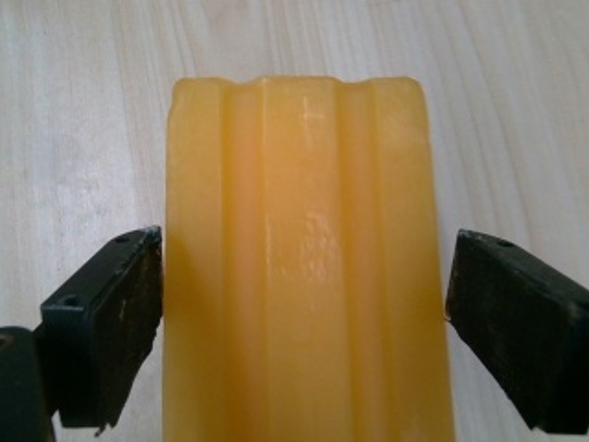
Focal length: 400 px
When pixel (391, 271) and pixel (510, 124) are compared by camera distance, the farther is pixel (510, 124).
Pixel (350, 242) and pixel (510, 124) sit about 0.150 m from each other.
Pixel (391, 271) and pixel (260, 107) are 0.055 m apart.
The camera sees pixel (260, 107) at a depth of 0.108 m.
Pixel (91, 137) and pixel (45, 124) are 0.024 m apart.
The scene depth at pixel (45, 124) is 0.189 m.
The range from the camera to pixel (234, 229) is 0.104 m.
